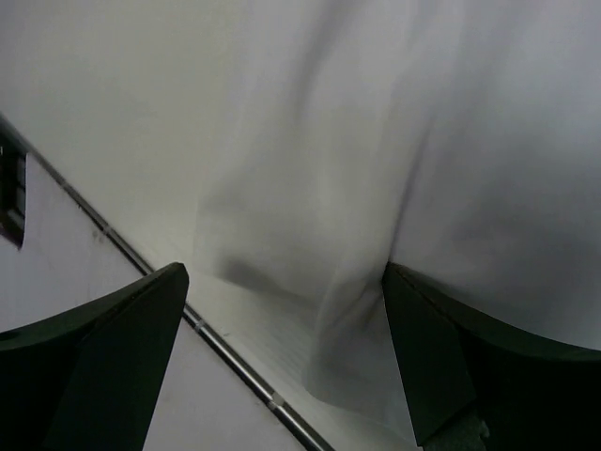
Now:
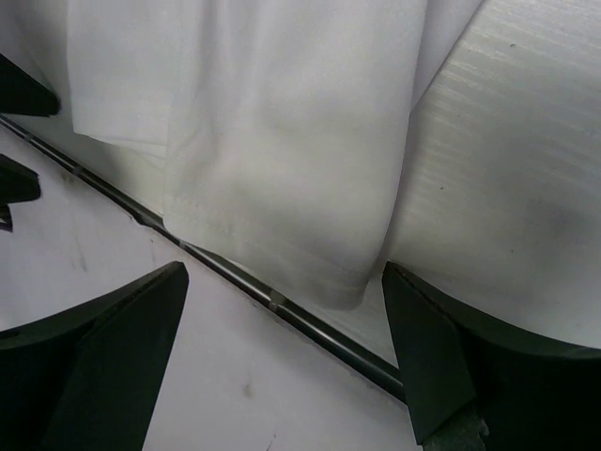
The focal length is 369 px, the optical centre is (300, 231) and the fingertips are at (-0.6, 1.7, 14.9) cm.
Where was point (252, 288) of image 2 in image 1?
[257, 386]
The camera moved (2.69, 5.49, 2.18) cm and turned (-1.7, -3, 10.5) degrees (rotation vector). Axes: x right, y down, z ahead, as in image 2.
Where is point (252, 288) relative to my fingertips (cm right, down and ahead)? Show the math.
Match in image 1: (257, 386)
Lens distortion: small
Corrected for the turn = (257, 386) rotated by (1.7, 3, -10.5) degrees = (304, 376)
Shift in y = 376 − 288 = 88 px
Pixels from centre = 376 − 231 = 145 px
Depth = (focal length × move down − pixels from centre × move ahead) ÷ shift = (369 × 5.49 − 145 × 2.18) ÷ 88 = (2025.81 − 316.1) ÷ 88 = 1709.71 ÷ 88 = 19.4 cm
Right of the camera = (x − centre x) × depth ÷ focal length = (252 − 300) × 19.4 ÷ 369 = -2.5 cm
Down from the camera = (y − centre y) × depth ÷ focal length = (288 − 231) × 19.4 ÷ 369 = 3.0 cm
Offset = (right, down, depth) − fingertips = (-2.5, 3.0, 19.4) − (-0.6, 1.7, 14.9) = (-1.9, 1.3, 4.5) cm
Between the fingers? no
